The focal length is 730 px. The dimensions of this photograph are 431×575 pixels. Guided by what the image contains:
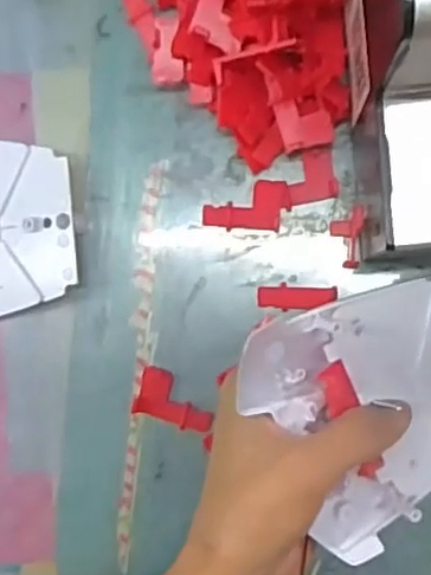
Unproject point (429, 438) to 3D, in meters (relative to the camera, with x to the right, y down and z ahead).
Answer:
(0.086, 0.061, 0.286)

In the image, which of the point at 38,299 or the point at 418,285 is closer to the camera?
the point at 418,285

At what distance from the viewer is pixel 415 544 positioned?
33.8cm

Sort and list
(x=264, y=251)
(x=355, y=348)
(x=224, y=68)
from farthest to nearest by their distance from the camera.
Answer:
(x=264, y=251) → (x=224, y=68) → (x=355, y=348)

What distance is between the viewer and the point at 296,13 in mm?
328

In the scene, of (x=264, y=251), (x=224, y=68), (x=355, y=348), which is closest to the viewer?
(x=355, y=348)

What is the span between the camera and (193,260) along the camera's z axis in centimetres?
34.9

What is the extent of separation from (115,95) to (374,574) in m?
0.259

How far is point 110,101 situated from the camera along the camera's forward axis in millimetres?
351

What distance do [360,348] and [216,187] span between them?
0.373 feet

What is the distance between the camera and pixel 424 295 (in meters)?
0.278

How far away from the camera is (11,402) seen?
14.07 inches

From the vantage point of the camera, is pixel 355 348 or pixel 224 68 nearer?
pixel 355 348

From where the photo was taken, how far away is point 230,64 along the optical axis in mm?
315

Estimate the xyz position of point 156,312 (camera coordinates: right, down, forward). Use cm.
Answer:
(-2.8, 1.2, 35.1)

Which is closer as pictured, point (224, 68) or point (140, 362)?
point (224, 68)

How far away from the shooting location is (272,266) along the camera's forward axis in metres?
0.345

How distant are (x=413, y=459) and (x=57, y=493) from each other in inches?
6.89

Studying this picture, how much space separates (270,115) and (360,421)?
14.6 cm

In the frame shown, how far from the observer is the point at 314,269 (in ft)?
1.131

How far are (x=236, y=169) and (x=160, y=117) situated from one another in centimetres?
4.3

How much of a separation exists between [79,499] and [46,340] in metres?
0.080

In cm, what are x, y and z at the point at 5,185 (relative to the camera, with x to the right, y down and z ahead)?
(-9.5, -4.6, 34.4)
